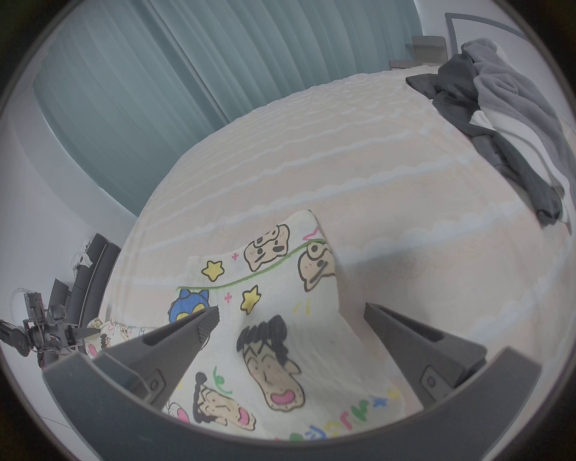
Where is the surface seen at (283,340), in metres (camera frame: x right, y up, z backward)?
(-0.002, -0.059, -0.073)

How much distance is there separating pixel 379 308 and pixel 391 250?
0.152ft

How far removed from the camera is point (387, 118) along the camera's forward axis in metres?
0.202

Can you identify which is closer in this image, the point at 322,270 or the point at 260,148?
the point at 322,270

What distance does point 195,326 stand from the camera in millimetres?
61

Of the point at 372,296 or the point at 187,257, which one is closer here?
the point at 372,296

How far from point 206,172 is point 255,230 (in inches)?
12.15

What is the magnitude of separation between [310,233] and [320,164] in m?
0.119

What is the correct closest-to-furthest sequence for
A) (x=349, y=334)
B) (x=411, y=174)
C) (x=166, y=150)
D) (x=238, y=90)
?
1. (x=349, y=334)
2. (x=411, y=174)
3. (x=238, y=90)
4. (x=166, y=150)

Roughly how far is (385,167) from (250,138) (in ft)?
1.209

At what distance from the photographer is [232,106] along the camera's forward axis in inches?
33.93

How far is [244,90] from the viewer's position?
0.788 m

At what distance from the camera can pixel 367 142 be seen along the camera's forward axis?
0.600ft

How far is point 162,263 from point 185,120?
1220 millimetres

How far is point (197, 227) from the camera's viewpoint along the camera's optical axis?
224 mm

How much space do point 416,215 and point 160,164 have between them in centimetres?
173.1

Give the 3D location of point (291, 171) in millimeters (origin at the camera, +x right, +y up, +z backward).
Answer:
(6, 80, -205)

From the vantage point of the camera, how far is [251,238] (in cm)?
16.1

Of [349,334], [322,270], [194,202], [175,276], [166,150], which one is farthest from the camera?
[166,150]

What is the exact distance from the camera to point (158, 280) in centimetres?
19.5

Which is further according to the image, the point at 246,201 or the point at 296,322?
the point at 246,201

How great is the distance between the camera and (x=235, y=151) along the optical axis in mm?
367

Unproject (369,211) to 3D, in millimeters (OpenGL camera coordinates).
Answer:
(72, 16, -126)
